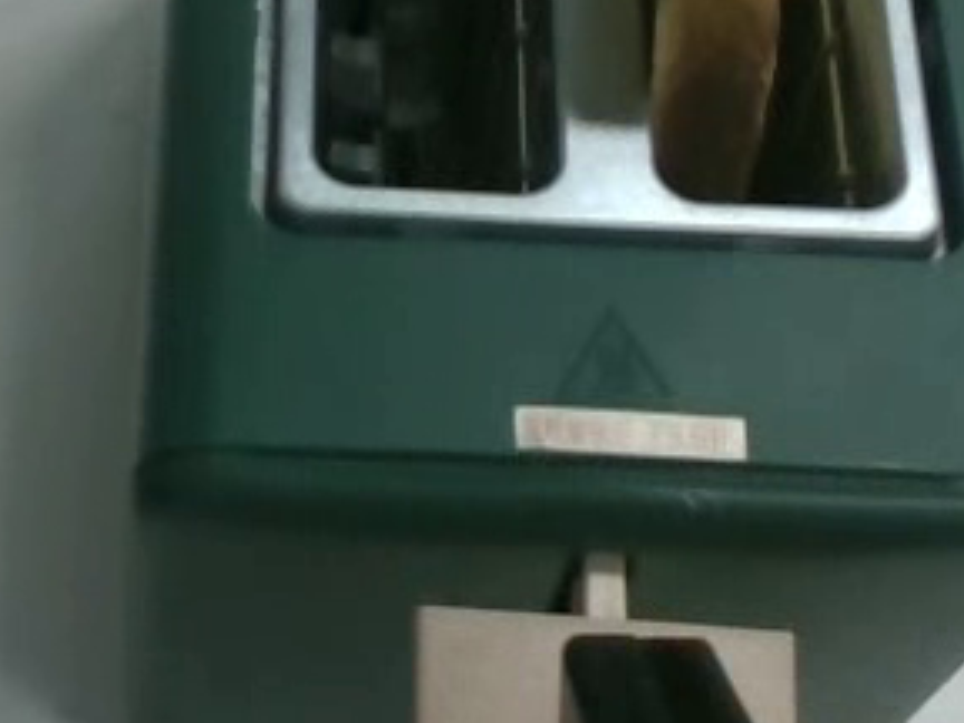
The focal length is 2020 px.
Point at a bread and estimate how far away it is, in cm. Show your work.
Pixel: (717, 31)
Edges: (654, 82), (771, 82)
Size in pixels = 771 - 654 = 117 px
True size: about 1.6 cm
Distance from the camera = focal length * true size / size in pixels = 2020 * 1.6 / 117 = 27.6 cm
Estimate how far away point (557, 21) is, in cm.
30.0
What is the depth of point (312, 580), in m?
0.281
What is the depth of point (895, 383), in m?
0.271
